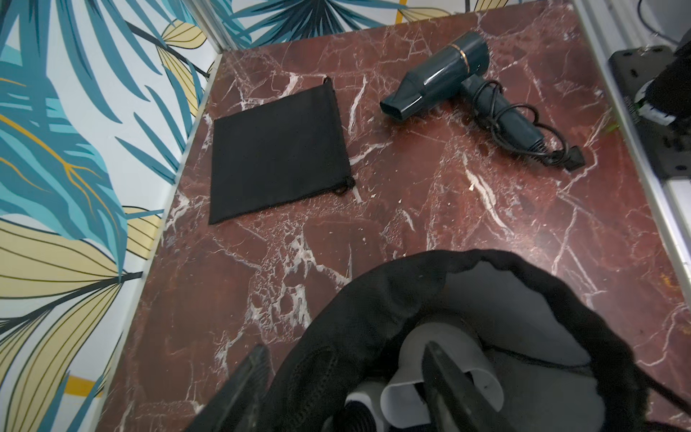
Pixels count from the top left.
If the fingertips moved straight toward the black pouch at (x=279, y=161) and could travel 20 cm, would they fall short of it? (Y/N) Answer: Y
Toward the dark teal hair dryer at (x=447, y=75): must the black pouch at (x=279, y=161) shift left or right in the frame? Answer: Right
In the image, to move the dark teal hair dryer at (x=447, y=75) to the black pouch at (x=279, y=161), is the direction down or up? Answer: Down
